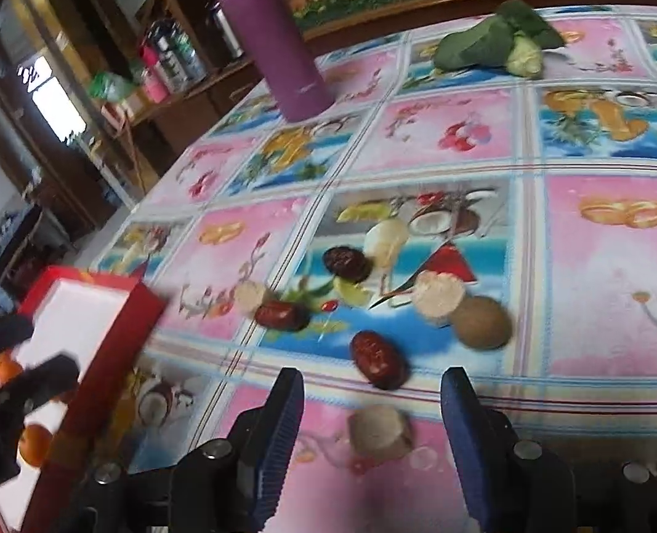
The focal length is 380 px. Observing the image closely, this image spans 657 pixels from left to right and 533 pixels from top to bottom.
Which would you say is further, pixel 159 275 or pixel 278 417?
pixel 159 275

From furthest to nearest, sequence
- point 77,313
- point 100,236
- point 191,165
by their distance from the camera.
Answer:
point 100,236 > point 191,165 > point 77,313

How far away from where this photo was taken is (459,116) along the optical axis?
0.285 meters

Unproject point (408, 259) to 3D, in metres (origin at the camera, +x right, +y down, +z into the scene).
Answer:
(0.042, -0.004, 0.198)

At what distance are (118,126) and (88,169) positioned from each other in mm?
2004

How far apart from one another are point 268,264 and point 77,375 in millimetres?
141

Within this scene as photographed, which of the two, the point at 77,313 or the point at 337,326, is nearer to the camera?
the point at 337,326

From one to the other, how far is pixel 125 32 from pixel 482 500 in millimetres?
2508

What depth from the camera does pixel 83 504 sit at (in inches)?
2.20

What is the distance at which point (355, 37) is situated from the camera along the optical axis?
1.131 m

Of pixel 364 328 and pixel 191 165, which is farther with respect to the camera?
pixel 191 165

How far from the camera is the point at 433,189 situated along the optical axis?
0.753 feet

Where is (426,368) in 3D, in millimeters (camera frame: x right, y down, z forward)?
(41, 43, 151)

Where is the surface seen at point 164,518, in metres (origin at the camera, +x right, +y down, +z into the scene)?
(-0.038, 0.055, 0.065)

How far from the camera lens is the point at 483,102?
28.9 centimetres

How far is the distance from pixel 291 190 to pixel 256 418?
0.778 feet

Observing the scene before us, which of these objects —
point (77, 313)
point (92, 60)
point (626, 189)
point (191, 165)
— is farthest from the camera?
point (92, 60)

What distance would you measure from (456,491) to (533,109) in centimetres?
27.8

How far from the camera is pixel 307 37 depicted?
118.0 centimetres

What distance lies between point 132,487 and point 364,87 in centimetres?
45.9

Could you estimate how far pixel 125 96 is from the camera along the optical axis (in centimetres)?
164.2

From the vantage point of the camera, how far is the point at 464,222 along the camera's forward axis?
19.8 cm

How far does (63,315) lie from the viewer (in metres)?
0.338
